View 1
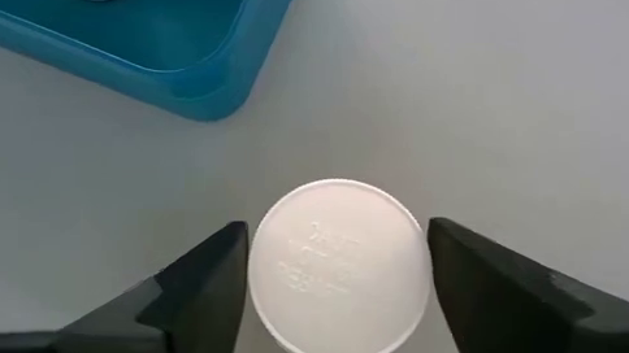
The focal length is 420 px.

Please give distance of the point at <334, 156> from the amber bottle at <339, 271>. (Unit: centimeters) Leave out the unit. 7.8
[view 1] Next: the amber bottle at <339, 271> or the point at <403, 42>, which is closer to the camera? amber bottle at <339, 271>
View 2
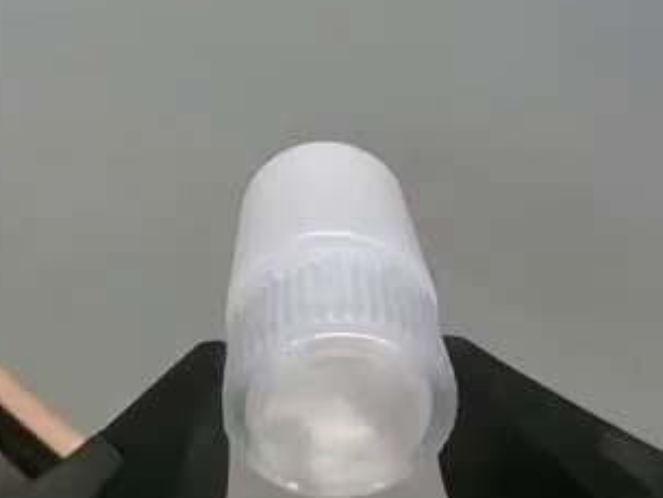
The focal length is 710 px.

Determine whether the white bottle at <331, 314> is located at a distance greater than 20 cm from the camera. nope
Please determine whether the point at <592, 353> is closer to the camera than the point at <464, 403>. nope
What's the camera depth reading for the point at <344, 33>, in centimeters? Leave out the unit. 20.2
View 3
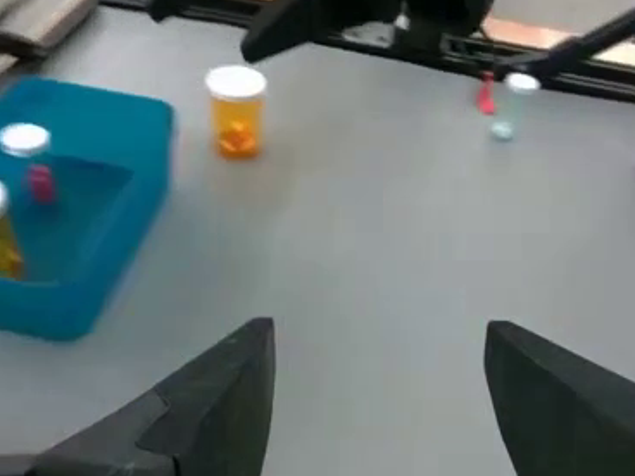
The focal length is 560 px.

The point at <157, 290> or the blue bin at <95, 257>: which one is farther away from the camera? point at <157, 290>
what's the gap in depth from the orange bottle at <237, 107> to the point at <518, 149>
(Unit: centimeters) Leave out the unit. 8.2
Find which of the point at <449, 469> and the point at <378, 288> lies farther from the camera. point at <378, 288>
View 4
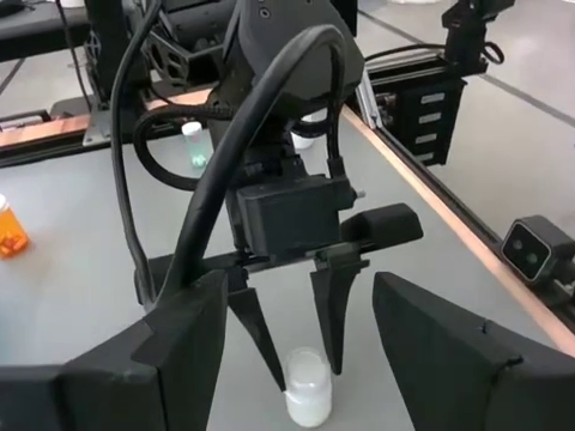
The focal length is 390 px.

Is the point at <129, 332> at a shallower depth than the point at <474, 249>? yep
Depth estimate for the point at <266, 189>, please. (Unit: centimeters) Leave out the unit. 19.9
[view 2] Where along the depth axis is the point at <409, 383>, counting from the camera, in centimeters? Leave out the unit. 8.9
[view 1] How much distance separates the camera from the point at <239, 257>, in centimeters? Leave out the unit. 9.0
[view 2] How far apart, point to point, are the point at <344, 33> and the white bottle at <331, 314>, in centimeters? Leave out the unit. 13.2
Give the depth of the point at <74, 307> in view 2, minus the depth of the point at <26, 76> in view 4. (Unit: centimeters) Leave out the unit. -298.5
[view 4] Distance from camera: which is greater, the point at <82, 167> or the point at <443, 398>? point at <82, 167>
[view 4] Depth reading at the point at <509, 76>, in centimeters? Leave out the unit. 257.3
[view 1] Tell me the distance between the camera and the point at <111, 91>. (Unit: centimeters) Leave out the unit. 18.2
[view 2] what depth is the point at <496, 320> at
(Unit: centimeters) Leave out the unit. 20.0
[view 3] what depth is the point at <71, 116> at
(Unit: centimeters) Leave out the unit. 43.8
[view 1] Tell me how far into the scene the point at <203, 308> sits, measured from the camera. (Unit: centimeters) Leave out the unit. 7.0
